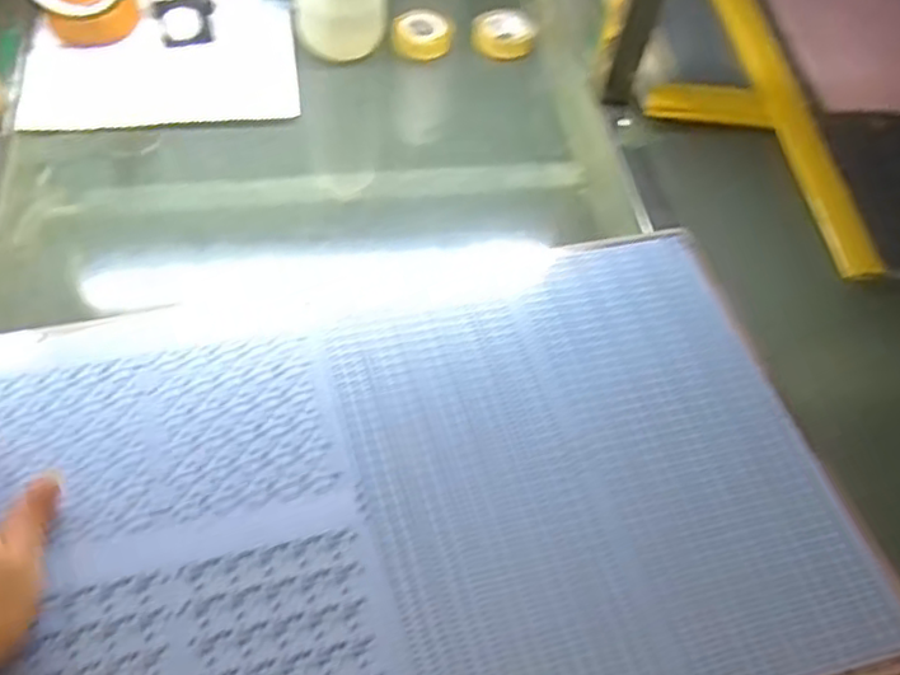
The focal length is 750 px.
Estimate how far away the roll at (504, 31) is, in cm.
66.5
